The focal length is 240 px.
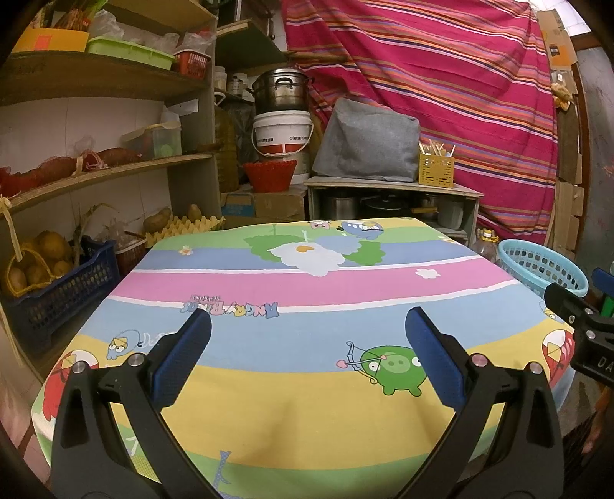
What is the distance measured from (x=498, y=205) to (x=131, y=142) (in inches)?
73.46

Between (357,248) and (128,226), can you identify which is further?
(128,226)

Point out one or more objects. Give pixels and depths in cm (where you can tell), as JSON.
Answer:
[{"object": "tabletop", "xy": [307, 276], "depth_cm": 37.6}, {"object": "grey fabric bag", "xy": [368, 142], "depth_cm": 94.0}, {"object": "low wooden stand", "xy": [392, 188]}, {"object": "yellow holder", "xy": [436, 171], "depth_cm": 85.5}]

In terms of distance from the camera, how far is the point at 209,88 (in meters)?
0.743

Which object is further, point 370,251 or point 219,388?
point 370,251

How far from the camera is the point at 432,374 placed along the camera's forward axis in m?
0.076

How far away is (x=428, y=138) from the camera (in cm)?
108.0

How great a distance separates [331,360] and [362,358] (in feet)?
0.102

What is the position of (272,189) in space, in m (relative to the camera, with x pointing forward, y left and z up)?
(0.957, 0.141, 0.229)

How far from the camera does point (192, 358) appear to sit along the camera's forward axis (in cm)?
8.5

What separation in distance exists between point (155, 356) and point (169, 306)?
0.919ft

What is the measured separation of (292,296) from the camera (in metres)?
0.326

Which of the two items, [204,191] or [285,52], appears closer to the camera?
[204,191]

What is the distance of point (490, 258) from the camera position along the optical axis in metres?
1.051

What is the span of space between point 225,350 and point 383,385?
0.165 meters

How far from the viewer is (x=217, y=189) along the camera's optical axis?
2.953 feet

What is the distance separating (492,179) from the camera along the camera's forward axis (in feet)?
3.478

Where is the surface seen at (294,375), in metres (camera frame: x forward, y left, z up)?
(0.199, 0.012, -0.123)
